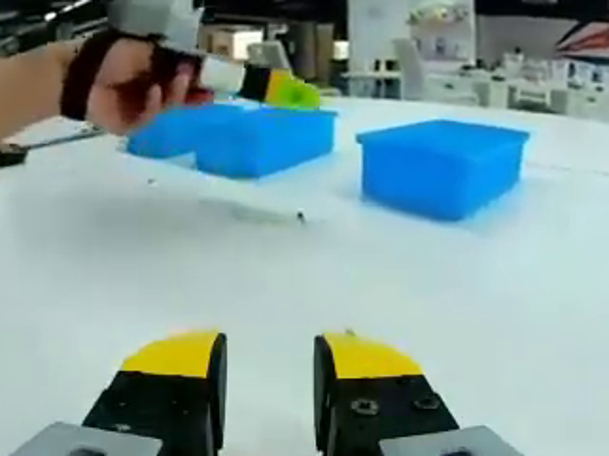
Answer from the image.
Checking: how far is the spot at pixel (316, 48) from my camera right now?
around 466.1 cm
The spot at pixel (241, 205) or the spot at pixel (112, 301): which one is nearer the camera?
the spot at pixel (112, 301)
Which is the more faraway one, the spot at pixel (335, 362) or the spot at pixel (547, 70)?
the spot at pixel (547, 70)
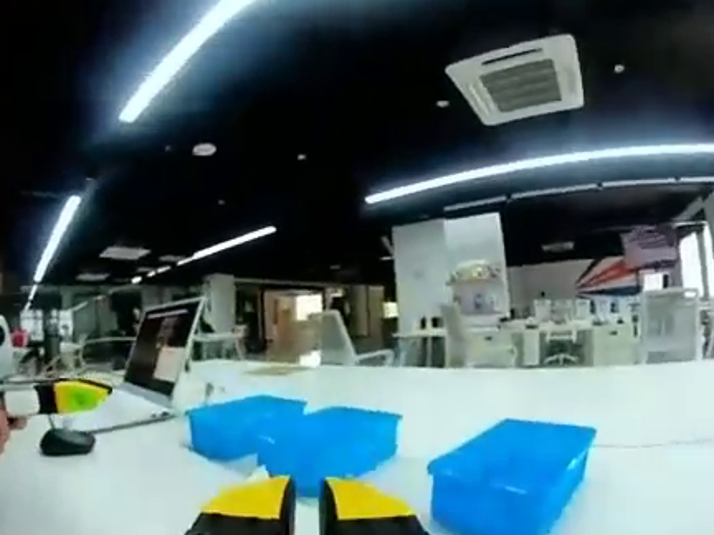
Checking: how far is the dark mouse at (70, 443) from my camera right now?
around 32.9 cm
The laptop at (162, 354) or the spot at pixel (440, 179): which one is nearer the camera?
the laptop at (162, 354)
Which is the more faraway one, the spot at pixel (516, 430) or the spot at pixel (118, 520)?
the spot at pixel (516, 430)
